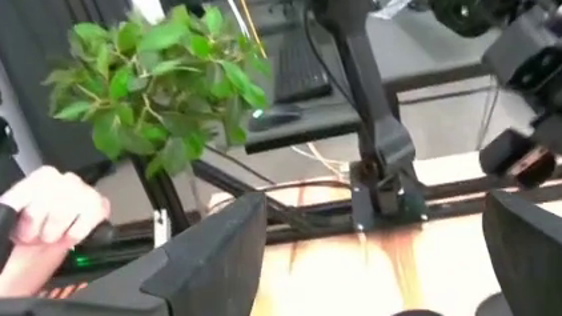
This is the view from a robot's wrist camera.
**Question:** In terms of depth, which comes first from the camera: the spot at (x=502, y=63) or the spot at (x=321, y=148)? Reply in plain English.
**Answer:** The spot at (x=502, y=63), it seems.

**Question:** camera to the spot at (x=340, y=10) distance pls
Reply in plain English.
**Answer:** It's roughly 23.2 inches from the lens.

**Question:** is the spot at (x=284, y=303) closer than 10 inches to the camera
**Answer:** No.

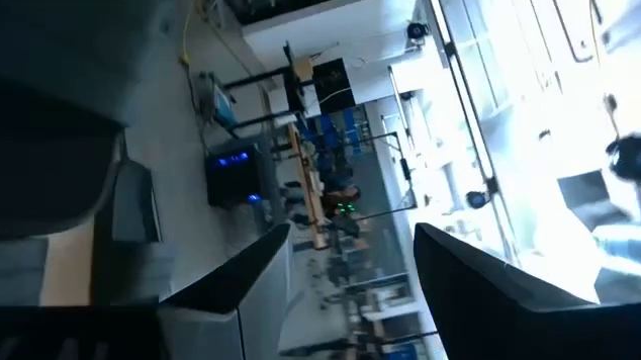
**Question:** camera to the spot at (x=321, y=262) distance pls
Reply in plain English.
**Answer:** It's roughly 166.4 inches from the lens.

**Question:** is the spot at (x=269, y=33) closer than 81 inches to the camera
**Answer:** No.

